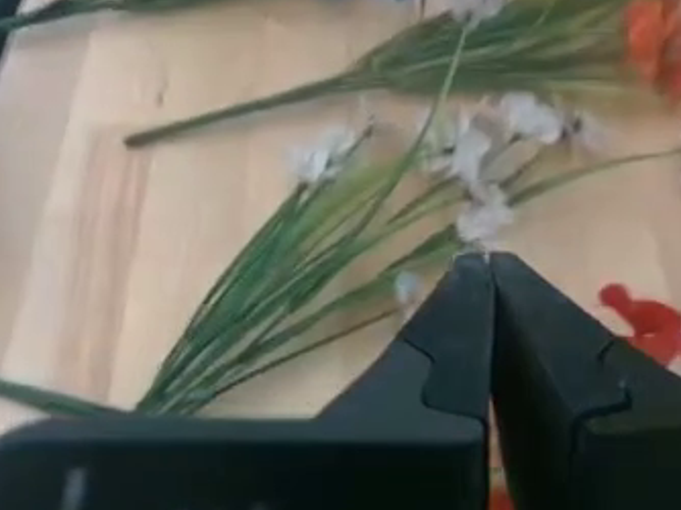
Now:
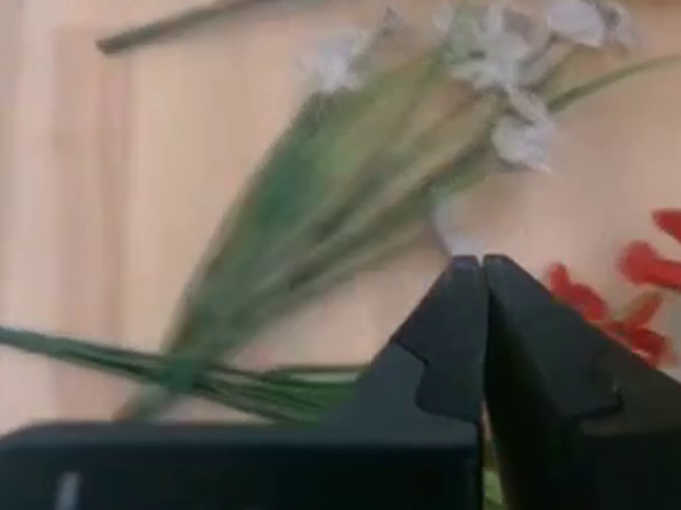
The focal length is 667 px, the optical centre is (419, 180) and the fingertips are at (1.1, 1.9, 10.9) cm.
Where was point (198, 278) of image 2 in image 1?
[181, 344]
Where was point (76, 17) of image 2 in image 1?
[110, 118]
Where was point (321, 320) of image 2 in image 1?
[288, 384]
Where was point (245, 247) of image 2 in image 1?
[225, 315]
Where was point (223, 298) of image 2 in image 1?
[199, 362]
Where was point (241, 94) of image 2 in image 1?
[239, 184]
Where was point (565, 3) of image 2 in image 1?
[522, 105]
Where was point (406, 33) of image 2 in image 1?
[390, 134]
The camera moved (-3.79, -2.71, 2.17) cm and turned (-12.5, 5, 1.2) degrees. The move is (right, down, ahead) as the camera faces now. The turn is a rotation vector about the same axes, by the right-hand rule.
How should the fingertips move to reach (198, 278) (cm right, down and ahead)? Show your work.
In image 1: (181, 344)
Lens distortion: small
With the camera's turn undone = (181, 344) rotated by (12.5, -5, -1.2) degrees = (123, 204)
Shift in x = 123 - 198 = -75 px
Pixels from centre = 123 - 419 = -296 px
Depth = (focal length * move right - pixels from centre * move ahead) / shift = (667 * (-3.79) - (-296) * 2.17) / (-75) = (-2527.93 - (-642.32)) / (-75) = -1885.61 / (-75) = 25.1 cm
Right of the camera = (x - centre x) * depth / focal length = (198 - 419) * 25.1 / 667 = -8.3 cm
Down from the camera = (y - centre y) * depth / focal length = (278 - 180) * 25.1 / 667 = 3.7 cm
Offset = (right, down, depth) - fingertips = (-8.3, 3.7, 25.1) - (1.1, 1.9, 10.9) = (-9.4, 1.8, 14.2) cm
Between the fingers? no
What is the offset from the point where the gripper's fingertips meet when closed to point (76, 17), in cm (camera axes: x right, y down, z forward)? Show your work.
In image 1: (110, 118)
Lens distortion: small
With the camera's turn undone = (110, 118) rotated by (12.5, -5, -1.2) degrees = (16, -33)
Shift in x = 16 - 76 = -60 px
Pixels from centre = 16 - 419 = -403 px
Depth = (focal length * move right - pixels from centre * move ahead) / shift = (667 * (-3.79) - (-403) * 2.17) / (-60) = (-2527.93 - (-874.51)) / (-60) = -1653.42 / (-60) = 27.6 cm
Right of the camera: about -14.3 cm
Down from the camera: about -6.9 cm
Offset = (right, down, depth) - fingertips = (-14.3, -6.9, 27.6) - (1.1, 1.9, 10.9) = (-15.4, -8.8, 16.7) cm
Between the fingers? no
